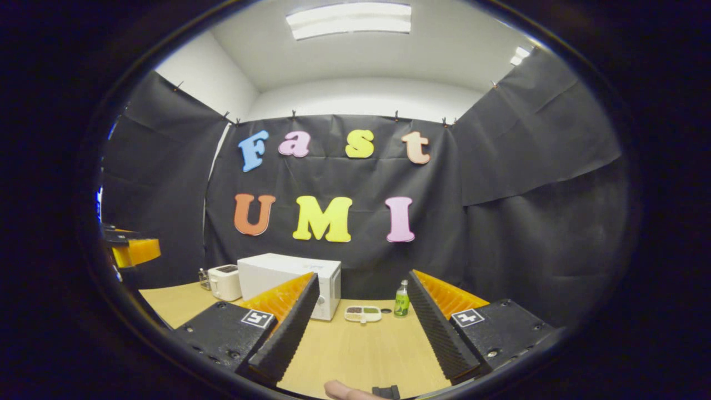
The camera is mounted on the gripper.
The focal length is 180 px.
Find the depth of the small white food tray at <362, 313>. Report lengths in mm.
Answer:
635
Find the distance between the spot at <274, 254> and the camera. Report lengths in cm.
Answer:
90.3
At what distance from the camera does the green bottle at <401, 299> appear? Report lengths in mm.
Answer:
602
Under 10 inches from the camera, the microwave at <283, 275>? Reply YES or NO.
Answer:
NO.
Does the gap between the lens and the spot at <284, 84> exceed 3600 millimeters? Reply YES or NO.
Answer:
NO.
